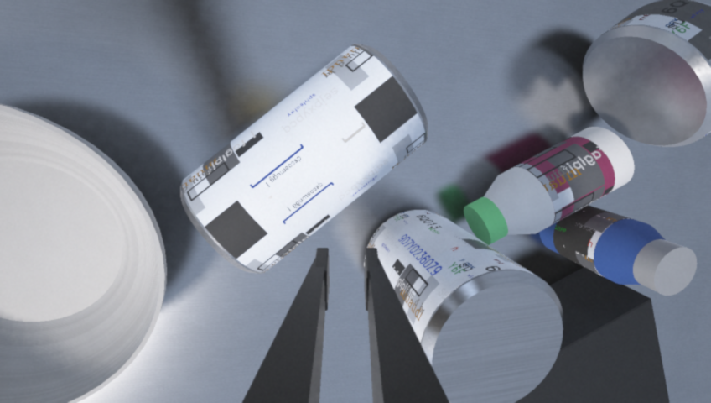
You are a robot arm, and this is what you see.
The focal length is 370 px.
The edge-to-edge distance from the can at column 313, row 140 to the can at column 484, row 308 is 3.8cm.
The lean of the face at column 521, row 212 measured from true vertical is 62 deg.
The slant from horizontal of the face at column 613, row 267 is 65 deg.
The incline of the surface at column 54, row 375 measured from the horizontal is 55 deg.
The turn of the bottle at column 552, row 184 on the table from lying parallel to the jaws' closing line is 26 deg.
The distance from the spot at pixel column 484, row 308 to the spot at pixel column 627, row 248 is 12.8cm.
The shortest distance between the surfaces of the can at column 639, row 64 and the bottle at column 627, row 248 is 4.9cm.
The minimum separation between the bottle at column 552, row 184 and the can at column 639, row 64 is 1.7cm.
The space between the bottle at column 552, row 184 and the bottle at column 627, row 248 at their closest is 0.6cm.
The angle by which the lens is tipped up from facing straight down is 19 deg.
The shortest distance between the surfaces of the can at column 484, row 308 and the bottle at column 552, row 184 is 0.8cm.
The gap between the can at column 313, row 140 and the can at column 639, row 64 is 12.8cm.
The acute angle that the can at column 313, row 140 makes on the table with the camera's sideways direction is 37 deg.
